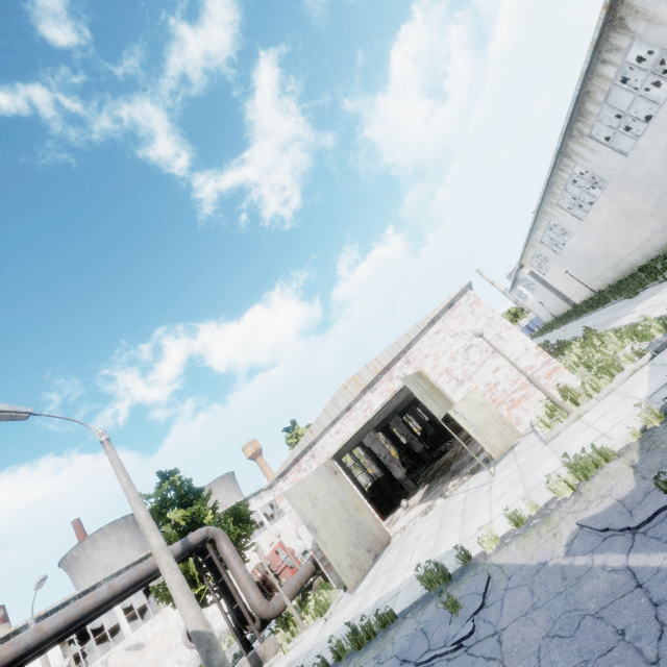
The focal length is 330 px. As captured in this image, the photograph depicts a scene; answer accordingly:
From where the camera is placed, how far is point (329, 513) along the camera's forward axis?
1270cm

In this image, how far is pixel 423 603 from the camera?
6684mm

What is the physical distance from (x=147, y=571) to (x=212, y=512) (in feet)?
16.5

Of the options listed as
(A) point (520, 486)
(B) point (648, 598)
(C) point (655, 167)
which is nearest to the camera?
(B) point (648, 598)

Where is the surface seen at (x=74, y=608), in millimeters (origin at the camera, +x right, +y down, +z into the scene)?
(-7432, 7881, 9570)

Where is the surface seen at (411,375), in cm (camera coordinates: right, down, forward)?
(279, 152, 1198)

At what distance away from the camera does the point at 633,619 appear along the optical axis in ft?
10.3

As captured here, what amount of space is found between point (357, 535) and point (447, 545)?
17.3ft

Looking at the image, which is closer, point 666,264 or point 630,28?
point 630,28

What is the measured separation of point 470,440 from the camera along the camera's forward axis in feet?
59.7

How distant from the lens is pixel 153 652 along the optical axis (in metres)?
25.2

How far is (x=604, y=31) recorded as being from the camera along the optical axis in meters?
12.0

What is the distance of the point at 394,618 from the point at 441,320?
369 inches

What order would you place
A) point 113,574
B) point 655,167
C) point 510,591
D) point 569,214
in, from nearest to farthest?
point 510,591
point 655,167
point 569,214
point 113,574

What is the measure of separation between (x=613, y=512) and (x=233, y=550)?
14.3m

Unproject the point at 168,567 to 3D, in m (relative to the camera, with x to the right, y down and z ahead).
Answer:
(-4.48, 6.35, 9.05)

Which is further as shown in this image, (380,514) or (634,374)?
(380,514)

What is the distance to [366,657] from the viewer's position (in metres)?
6.68

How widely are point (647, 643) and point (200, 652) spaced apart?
377 inches

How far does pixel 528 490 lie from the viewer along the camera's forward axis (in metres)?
7.32

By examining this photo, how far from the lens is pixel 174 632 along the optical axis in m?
27.0

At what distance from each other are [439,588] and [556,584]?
3.17m

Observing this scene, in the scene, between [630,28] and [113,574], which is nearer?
[630,28]
